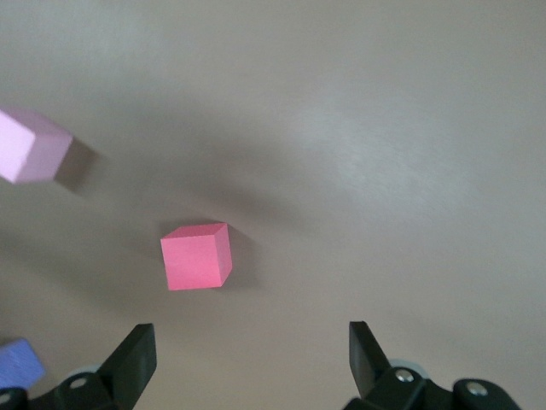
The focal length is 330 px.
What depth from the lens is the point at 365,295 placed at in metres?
0.404

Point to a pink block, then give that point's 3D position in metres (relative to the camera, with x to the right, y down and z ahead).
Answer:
[33,145], at (-0.259, -0.065, 0.350)

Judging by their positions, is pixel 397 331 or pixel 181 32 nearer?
pixel 181 32

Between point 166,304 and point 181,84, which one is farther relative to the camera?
point 166,304

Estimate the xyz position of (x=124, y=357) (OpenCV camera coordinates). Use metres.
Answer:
(-0.055, 0.055, 0.119)

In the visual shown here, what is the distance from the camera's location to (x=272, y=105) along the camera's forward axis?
374 mm

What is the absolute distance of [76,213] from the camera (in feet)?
1.379

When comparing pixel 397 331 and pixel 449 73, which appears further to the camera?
pixel 397 331

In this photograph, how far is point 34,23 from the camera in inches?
14.99

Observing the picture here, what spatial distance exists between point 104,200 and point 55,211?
0.233 ft

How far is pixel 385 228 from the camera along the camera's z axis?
1.270ft

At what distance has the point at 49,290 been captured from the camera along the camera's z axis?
0.445m

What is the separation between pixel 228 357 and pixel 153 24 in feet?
1.375

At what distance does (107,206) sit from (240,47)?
0.828ft

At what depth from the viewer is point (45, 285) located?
17.50 inches

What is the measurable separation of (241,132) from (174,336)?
28.2cm

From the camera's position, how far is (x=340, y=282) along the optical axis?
0.405 m

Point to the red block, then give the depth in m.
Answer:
[197, 255], 0.346 m

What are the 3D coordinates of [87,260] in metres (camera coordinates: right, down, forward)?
(-0.247, 0.071, 0.432)
